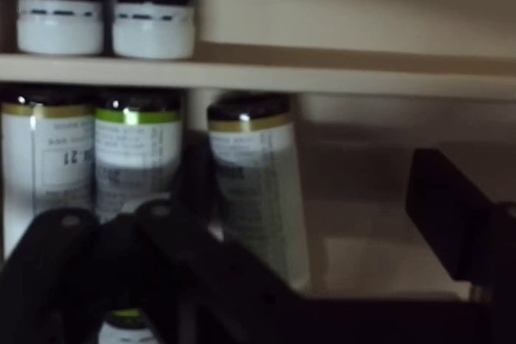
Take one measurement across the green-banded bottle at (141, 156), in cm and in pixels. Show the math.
Physical size ≈ 2.2 cm
Edge pixels: (95, 156), (180, 156)
Size in the image = 180 − 95 = 85 px
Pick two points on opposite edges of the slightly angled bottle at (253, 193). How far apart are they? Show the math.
Physical size ≈ 2.3 cm
Edge pixels: (220, 198), (300, 188)
Size in the image = √((300 − 220)² + (198 − 188)²) = 81 px
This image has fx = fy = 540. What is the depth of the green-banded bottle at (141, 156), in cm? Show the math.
Depth = focal length × physical size ÷ size in the image = 540 × 2.2 ÷ 85 = 14.0 cm
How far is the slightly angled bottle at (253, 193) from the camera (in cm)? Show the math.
Depth = focal length × physical size ÷ size in the image = 540 × 2.3 ÷ 81 = 15.3 cm
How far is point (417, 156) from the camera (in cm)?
16.7
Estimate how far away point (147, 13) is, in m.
0.136
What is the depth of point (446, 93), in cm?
15.3
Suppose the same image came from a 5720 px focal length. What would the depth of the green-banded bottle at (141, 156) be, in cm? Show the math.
Depth = focal length × physical size ÷ size in the image = 5720 × 2.2 ÷ 85 = 148.0 cm
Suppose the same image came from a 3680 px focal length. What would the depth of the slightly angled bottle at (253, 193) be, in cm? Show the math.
Depth = focal length × physical size ÷ size in the image = 3680 × 2.3 ÷ 81 = 104.5 cm
